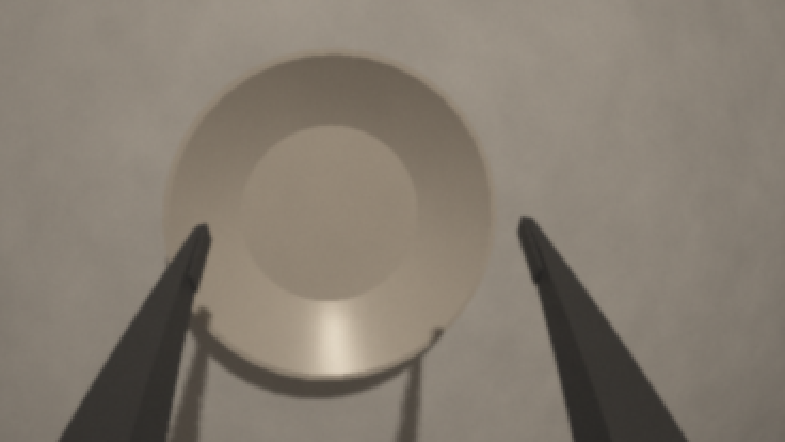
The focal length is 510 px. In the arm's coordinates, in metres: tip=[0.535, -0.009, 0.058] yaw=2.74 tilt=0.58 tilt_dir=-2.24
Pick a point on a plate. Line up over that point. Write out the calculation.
Plate: at (333, 212)
Going straight down, the gripper lands at: (336, 199)
Error right in the image ~ -0.001 m
Error up in the image ~ -0.006 m
Image right, in the arm's axes = (cos(yaw), sin(yaw)) = (cos(2.74), sin(2.74)) = (-0.920, 0.391)
Image up, in the arm's axes = (-sin(yaw), cos(yaw)) = (-0.391, -0.920)
Move = error right * image right + error up * image up = -0.001 * (-0.920, 0.391) + (-0.006) * (-0.391, -0.920) = (0.003, 0.005) m
New position = tip + move = (0.535, -0.009) + (0.003, 0.005) = (0.538, -0.004) m
Distance to move = sqrt(0.003**2 + 0.005**2) = 0.006 m
Lined up before moving (within 0.02 m)? 0.006 < 0.02, so yes
